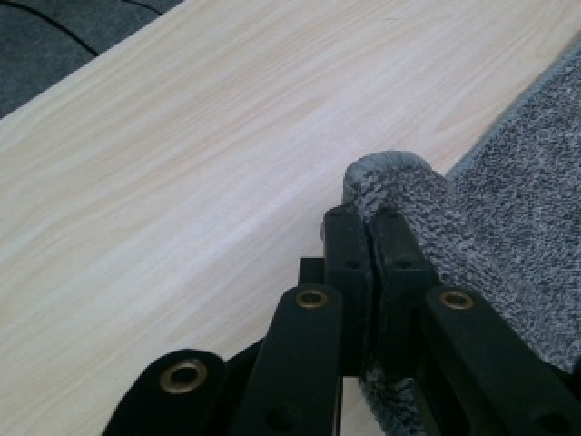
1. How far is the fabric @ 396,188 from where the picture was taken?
12.9 centimeters
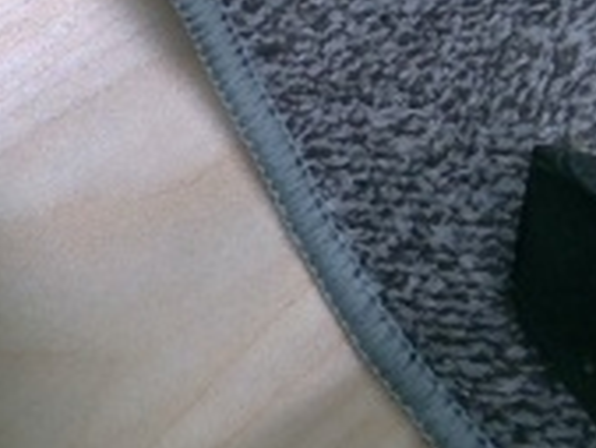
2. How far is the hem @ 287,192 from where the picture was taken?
10.0 centimeters
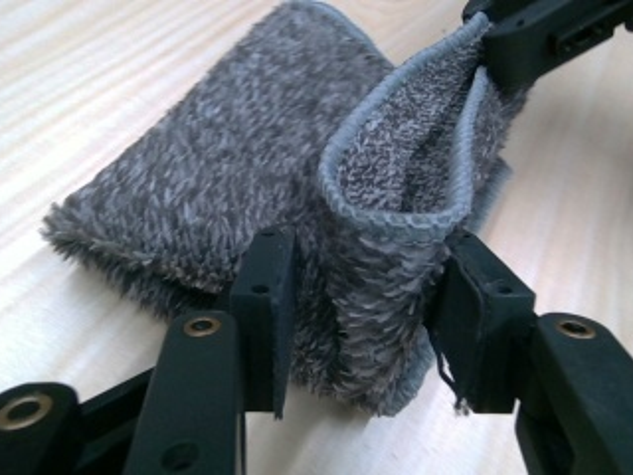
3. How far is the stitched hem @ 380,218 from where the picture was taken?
8.4 centimeters
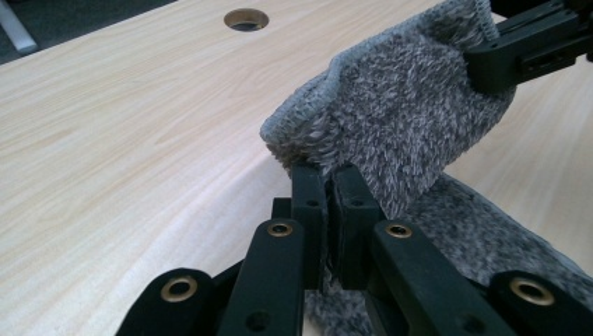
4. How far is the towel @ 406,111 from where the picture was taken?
13.2 centimeters
